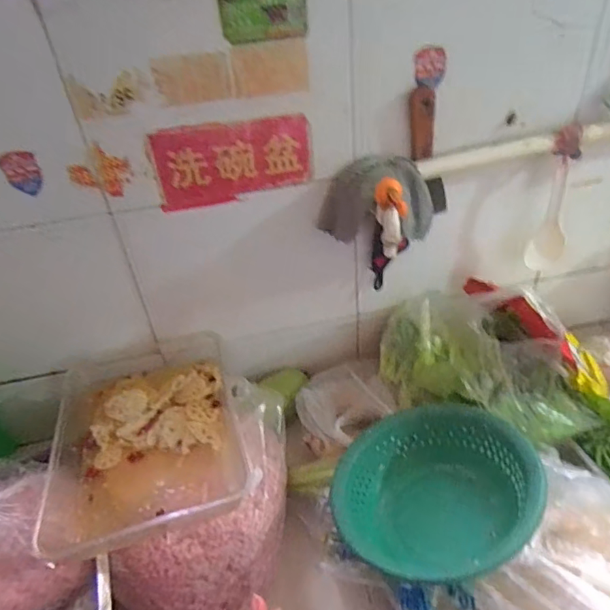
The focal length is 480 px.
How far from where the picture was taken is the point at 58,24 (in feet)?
1.634

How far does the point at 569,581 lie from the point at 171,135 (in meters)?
0.679

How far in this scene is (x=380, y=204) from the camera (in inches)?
22.67

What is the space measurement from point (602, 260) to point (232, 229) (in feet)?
2.166

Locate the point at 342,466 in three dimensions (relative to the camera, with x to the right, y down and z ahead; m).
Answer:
(0.048, 0.204, 0.606)

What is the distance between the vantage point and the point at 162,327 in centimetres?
75.8

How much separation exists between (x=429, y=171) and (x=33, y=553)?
0.667 metres

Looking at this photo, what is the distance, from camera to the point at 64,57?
1.693 feet

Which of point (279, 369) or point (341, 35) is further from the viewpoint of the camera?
point (279, 369)

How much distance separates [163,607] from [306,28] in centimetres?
69.8

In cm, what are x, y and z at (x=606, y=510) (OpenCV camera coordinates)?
(34.3, 23.4, 54.4)

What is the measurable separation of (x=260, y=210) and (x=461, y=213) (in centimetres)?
31.3

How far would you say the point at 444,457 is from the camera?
63.3 cm

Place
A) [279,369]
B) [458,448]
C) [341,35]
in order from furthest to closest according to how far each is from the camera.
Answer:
1. [279,369]
2. [458,448]
3. [341,35]

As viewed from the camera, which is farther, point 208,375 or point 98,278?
point 98,278

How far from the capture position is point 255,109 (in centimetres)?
59.5

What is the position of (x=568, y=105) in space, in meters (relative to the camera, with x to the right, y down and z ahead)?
(0.372, -0.282, 0.678)

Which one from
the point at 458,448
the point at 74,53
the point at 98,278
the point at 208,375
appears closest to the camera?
the point at 74,53

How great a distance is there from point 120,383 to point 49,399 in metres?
0.133

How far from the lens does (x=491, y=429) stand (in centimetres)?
58.8

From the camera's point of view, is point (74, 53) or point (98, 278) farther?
point (98, 278)

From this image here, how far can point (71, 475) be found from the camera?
1.919ft

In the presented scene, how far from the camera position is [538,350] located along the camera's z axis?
0.636 metres
